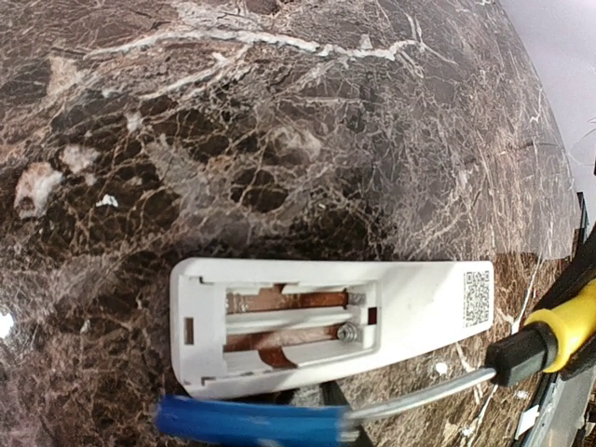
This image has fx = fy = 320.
I can touch the QR-code sticker at column 477, row 288 with my fingertips by moving 0.08 m right, 0.01 m up and 0.04 m forward.
